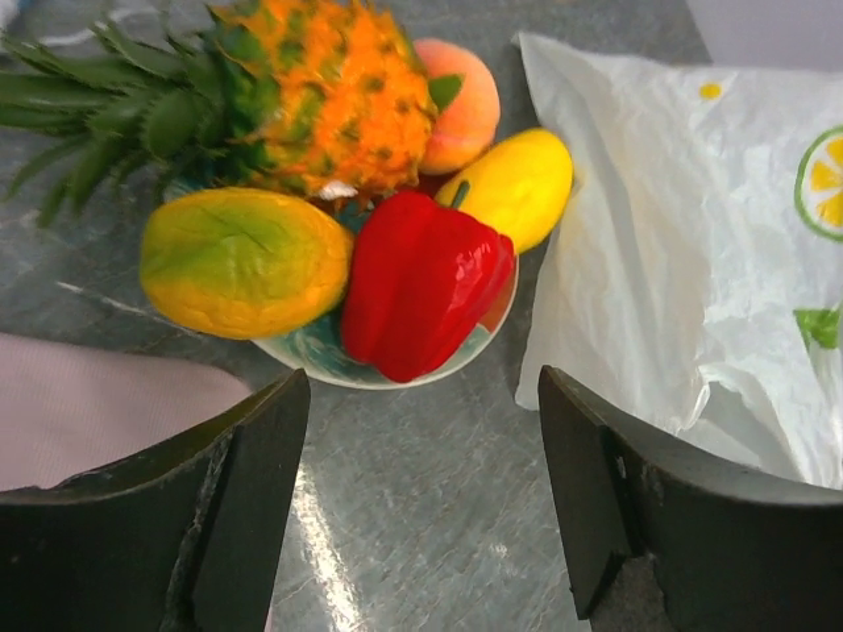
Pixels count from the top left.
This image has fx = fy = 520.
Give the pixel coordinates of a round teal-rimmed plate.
(316, 358)
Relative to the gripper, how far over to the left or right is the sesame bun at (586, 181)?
Sesame bun not visible
